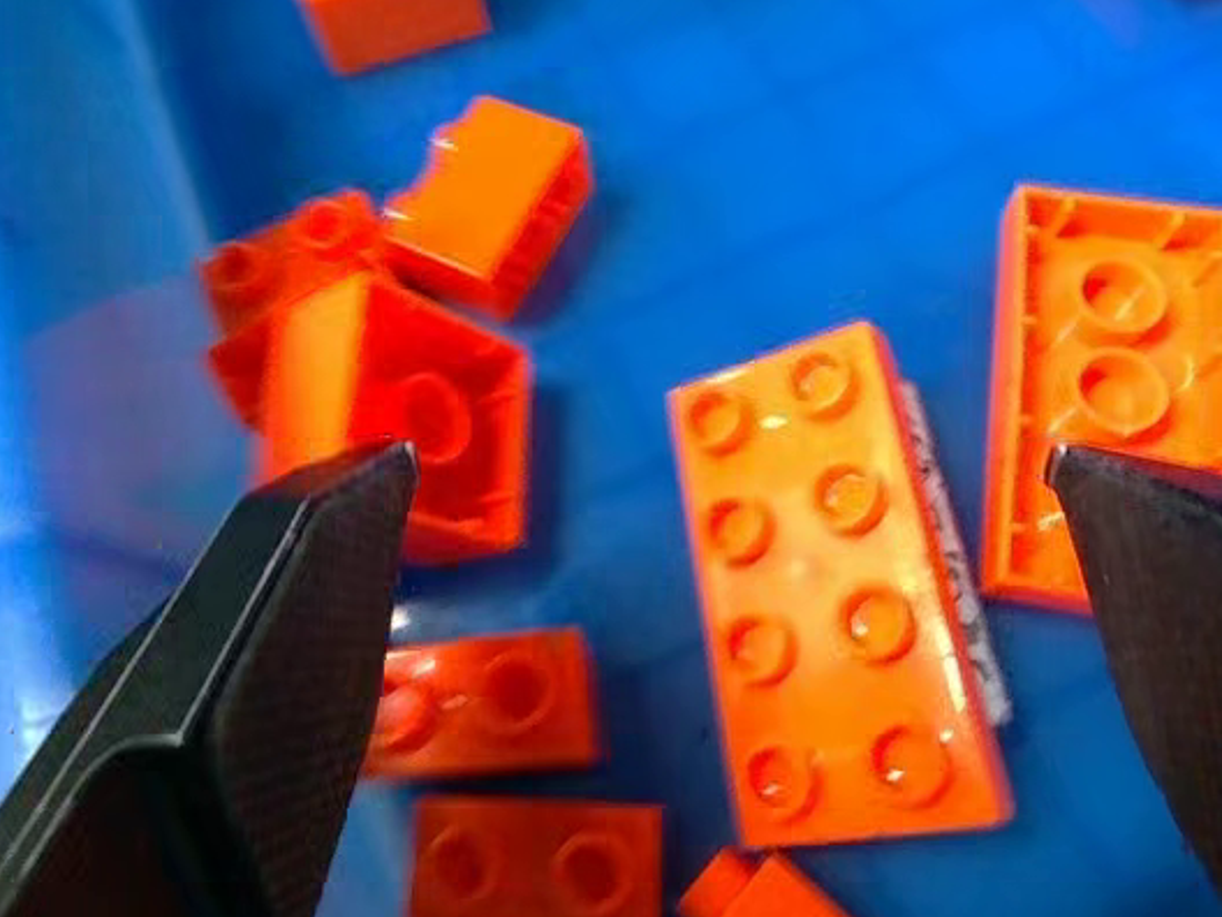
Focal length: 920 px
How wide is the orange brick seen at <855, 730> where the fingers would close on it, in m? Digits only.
0.031

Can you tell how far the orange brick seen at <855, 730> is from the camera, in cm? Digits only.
10.9

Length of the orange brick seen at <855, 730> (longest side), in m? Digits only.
0.062

